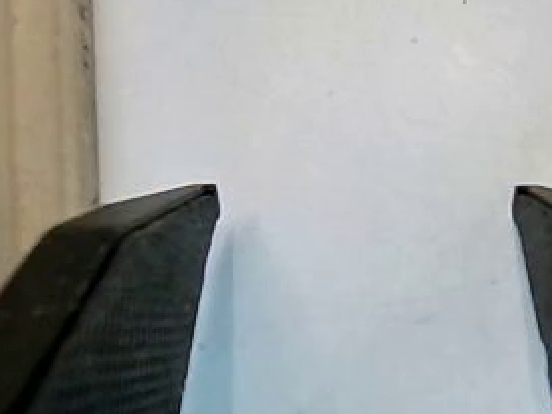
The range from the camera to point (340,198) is 11.4 cm.
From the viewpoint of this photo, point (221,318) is 11.6 cm away.
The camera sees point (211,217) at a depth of 9.4 cm.
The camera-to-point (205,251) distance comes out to 9.3 cm.
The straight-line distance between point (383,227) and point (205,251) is 3.5 cm.
